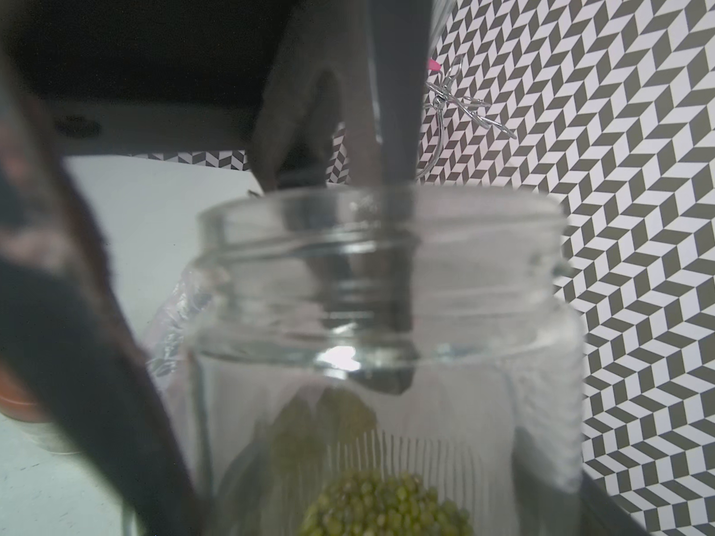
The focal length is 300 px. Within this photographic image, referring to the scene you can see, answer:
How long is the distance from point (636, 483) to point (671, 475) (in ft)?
0.14

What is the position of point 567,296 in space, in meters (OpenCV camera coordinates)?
(0.313, 0.040, 0.435)

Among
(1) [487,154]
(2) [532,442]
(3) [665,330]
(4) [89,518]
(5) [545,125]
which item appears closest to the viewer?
(2) [532,442]

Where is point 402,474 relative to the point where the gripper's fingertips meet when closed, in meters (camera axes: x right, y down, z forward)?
(0.002, -0.006, -0.019)

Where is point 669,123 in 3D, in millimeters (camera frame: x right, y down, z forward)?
(373, -162, 349)

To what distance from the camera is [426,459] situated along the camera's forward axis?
72 millimetres

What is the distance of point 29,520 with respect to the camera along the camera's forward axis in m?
0.26

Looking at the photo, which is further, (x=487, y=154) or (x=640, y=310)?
(x=487, y=154)

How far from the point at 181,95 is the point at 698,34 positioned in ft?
1.79

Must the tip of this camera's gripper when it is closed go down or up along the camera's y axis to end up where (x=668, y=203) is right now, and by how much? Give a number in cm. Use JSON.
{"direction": "up", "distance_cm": 12.7}

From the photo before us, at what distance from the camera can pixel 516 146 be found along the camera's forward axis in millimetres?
511

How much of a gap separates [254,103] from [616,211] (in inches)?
18.75

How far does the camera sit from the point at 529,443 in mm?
66

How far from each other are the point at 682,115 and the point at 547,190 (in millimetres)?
158

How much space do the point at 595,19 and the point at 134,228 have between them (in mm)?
745

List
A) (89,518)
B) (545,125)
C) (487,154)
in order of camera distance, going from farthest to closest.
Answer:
1. (487,154)
2. (545,125)
3. (89,518)

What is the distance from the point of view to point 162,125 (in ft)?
0.28

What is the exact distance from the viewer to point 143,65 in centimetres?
7.2

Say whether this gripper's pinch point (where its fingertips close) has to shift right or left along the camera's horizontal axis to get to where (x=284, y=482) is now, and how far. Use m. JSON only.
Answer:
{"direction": "left", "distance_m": 0.027}

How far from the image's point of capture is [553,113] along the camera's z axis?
463 mm

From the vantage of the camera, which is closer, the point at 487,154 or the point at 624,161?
the point at 624,161

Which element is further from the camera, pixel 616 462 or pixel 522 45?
pixel 522 45

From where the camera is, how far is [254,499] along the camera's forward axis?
0.08m

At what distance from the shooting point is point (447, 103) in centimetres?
64.8

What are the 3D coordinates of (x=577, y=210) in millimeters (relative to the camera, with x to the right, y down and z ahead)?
(318, -77, 425)

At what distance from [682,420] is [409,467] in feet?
1.50

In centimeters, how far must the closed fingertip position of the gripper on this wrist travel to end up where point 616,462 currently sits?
47.9
